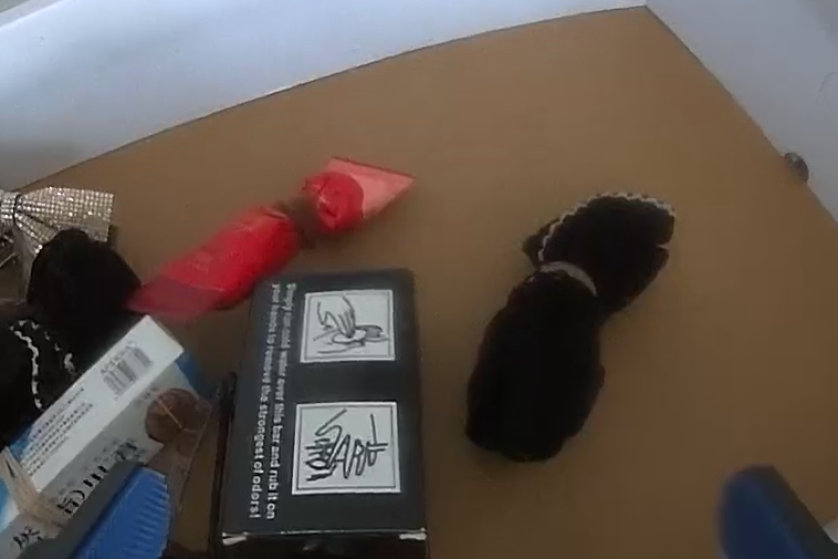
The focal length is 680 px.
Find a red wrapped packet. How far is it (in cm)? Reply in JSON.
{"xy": [262, 241], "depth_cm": 24.8}
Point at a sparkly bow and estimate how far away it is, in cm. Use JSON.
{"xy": [19, 208], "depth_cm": 24.3}
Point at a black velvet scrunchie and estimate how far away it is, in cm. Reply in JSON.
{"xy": [555, 341], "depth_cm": 21.6}
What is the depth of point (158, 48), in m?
0.29
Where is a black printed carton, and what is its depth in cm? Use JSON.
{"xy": [331, 402], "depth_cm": 20.2}
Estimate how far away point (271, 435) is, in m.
0.19
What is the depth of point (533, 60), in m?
0.35
